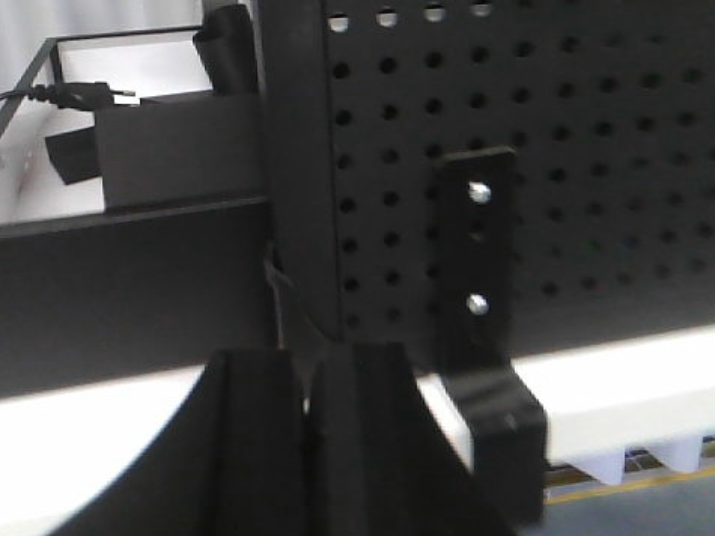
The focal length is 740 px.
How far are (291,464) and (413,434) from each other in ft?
0.050

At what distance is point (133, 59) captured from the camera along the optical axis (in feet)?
2.018

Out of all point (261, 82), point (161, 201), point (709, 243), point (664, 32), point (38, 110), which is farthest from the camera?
point (38, 110)

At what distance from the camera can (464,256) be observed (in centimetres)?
28.0

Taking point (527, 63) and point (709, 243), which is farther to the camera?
point (709, 243)

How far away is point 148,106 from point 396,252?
0.115 metres

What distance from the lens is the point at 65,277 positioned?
0.278m

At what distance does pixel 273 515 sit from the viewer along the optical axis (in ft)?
0.255

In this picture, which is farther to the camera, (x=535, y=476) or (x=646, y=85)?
(x=535, y=476)

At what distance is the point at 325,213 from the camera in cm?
26.0

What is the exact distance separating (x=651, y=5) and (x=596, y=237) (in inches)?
3.43

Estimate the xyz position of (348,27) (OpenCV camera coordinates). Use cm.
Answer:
(-0.3, -7.7, 23.3)

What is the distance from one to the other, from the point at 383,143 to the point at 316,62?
38 millimetres

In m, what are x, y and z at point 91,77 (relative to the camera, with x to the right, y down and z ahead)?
(-0.224, -0.160, 0.604)

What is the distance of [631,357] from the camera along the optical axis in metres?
0.317

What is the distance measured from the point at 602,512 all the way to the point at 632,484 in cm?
9.0

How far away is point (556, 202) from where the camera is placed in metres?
0.283

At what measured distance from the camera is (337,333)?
11.14 inches

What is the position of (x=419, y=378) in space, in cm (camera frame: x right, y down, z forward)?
(2.4, 4.3, 30.0)

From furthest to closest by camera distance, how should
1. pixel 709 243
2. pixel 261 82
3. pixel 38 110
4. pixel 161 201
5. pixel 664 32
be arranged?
1. pixel 38 110
2. pixel 709 243
3. pixel 161 201
4. pixel 664 32
5. pixel 261 82

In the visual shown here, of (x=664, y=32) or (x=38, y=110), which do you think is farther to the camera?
(x=38, y=110)

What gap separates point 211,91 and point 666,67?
17.08 inches

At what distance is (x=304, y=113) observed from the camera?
0.792 feet
